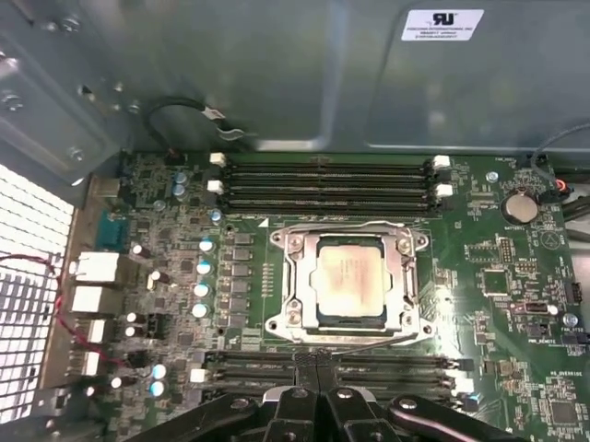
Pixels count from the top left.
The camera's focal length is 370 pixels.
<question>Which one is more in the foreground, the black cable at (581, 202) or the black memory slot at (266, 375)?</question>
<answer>The black memory slot.</answer>
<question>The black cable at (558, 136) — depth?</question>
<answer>Roughly 22.3 centimeters.</answer>
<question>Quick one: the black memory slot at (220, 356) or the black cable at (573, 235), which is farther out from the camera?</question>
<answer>The black cable.</answer>
